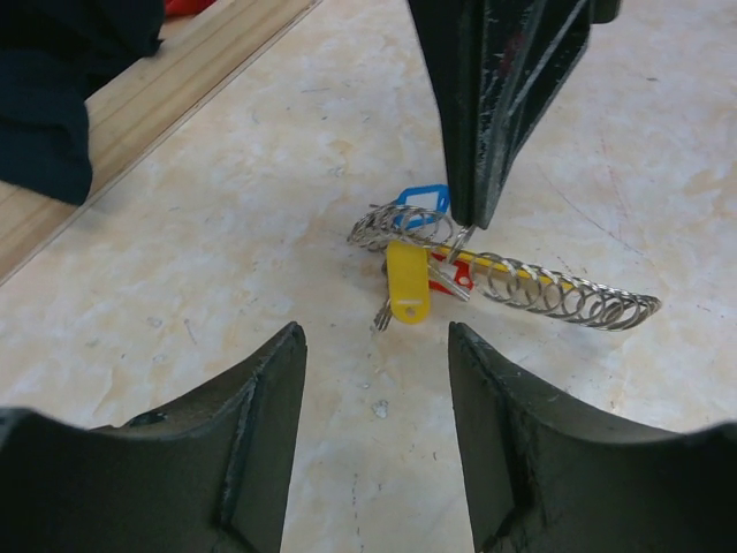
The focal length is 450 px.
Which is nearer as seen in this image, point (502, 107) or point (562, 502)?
point (562, 502)

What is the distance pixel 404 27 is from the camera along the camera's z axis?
16.21 inches

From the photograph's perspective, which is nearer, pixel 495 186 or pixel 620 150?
pixel 495 186

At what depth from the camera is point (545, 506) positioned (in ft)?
0.208

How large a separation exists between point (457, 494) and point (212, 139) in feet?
1.000

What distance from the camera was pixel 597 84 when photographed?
33.7 cm

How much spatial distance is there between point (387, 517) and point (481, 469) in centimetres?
11.5

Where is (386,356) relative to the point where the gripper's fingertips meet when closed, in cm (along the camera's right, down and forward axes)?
(0.5, 2.3, 8.8)

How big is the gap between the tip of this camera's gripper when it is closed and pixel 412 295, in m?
0.078

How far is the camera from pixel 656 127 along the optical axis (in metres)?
0.306

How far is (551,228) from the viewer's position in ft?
0.886

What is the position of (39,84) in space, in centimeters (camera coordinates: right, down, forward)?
(-22.0, -12.6, 29.2)

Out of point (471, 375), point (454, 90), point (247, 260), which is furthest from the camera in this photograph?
point (247, 260)

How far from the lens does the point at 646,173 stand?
0.934 ft

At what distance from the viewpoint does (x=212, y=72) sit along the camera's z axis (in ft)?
1.229

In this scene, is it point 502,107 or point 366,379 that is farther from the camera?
point 366,379

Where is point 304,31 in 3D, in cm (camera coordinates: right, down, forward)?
(-6.7, -23.4, 42.6)

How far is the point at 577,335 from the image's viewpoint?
23.1 centimetres

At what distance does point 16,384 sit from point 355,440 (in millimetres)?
199

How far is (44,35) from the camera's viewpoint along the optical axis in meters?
0.312

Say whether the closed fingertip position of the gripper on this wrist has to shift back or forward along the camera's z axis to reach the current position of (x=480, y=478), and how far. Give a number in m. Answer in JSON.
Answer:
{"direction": "back", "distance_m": 0.049}

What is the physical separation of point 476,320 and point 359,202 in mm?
113

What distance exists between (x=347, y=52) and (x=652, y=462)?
0.421m

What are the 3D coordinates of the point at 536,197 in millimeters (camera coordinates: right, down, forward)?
(102, -50, 284)

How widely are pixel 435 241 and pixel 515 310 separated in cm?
7.5

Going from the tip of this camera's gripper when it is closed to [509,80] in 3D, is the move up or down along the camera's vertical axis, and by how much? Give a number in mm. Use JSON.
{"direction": "up", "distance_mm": 73}

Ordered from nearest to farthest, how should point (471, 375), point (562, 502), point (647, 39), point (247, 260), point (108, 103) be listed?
point (562, 502), point (471, 375), point (247, 260), point (108, 103), point (647, 39)
